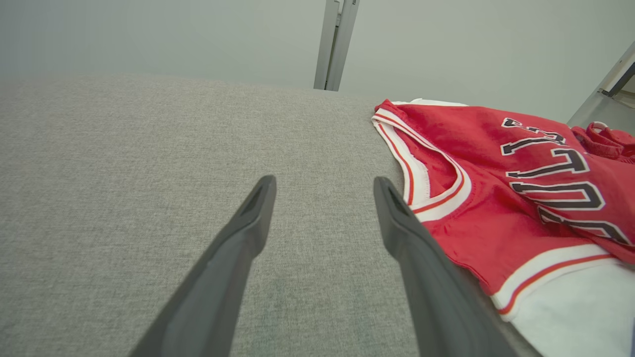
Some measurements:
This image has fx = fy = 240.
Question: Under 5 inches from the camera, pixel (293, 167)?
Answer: No

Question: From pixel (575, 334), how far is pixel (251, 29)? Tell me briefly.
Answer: Approximately 28 inches.

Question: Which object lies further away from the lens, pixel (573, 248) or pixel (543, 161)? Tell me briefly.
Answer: Pixel (543, 161) is the farther one.

